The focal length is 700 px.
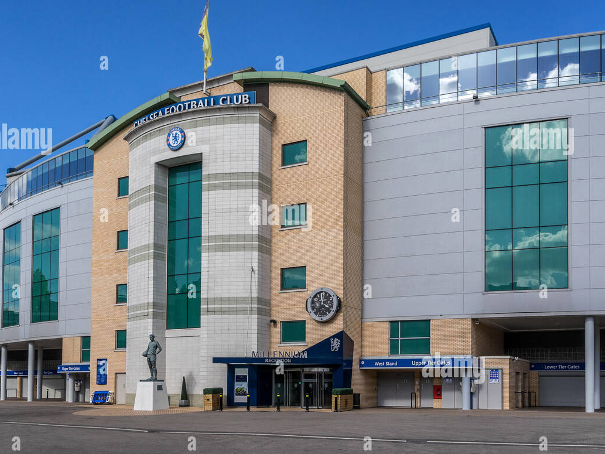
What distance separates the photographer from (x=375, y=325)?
4522cm

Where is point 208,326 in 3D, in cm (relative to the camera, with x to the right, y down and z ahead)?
(-585, 622, 4324)

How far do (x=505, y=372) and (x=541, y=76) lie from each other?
18070mm

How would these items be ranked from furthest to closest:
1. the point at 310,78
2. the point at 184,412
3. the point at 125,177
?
the point at 125,177 → the point at 310,78 → the point at 184,412

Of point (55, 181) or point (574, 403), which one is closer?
point (574, 403)

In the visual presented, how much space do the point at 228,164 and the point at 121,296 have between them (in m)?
15.2

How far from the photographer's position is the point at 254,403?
4185cm

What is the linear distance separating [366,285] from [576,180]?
14276 millimetres

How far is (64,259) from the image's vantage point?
59.5 metres

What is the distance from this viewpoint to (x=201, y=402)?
42.8 m

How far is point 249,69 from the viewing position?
4940 centimetres

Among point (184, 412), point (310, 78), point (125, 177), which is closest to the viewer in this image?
point (184, 412)

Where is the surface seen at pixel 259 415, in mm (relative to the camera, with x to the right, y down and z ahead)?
(-2163, 9509, 34988)

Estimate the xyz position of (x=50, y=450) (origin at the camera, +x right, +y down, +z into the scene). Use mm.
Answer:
(-6626, 5871, 18012)

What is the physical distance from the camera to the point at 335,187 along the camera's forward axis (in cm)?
4397

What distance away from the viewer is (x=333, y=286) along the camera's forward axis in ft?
141

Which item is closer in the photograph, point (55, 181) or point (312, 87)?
point (312, 87)

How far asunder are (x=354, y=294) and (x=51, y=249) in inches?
1203

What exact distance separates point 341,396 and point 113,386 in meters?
21.1

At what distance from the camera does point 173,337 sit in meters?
45.6

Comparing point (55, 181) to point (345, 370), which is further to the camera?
point (55, 181)

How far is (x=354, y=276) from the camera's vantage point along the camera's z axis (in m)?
44.9

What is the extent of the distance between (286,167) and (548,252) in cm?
1698
